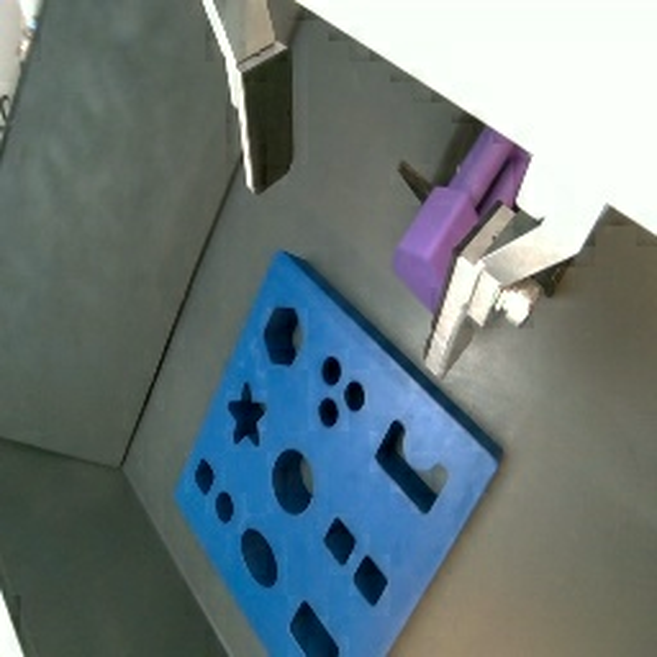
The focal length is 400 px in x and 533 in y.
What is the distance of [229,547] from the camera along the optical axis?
38.4cm

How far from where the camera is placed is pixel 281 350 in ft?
1.29

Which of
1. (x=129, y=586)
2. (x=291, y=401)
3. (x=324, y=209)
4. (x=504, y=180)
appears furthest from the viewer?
(x=129, y=586)

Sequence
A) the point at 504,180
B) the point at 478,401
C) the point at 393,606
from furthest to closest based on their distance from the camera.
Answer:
1. the point at 478,401
2. the point at 393,606
3. the point at 504,180

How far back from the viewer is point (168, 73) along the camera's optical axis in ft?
1.36

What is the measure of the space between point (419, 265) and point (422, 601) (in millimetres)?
230

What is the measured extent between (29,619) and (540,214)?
0.51 meters

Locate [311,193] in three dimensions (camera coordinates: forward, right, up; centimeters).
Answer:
(41.8, -0.9, 10.7)

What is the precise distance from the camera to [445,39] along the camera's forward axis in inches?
2.89

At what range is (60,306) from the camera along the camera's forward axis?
0.46m

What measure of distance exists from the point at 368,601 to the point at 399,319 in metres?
0.18

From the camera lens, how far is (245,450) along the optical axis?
38.1 cm

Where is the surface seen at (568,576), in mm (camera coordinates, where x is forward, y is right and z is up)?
(295, 184, -136)

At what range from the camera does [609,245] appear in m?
0.29

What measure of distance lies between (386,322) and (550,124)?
1.015 ft

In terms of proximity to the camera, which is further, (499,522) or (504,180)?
(499,522)

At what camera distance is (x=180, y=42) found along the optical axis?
0.41 metres

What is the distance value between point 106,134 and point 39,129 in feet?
0.20

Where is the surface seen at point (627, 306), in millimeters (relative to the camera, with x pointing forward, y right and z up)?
(286, 221, 13)

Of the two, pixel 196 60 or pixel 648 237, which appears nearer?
pixel 648 237

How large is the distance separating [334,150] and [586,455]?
298mm

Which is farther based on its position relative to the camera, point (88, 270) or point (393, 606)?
point (88, 270)

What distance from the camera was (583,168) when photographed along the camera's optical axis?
6.3 centimetres
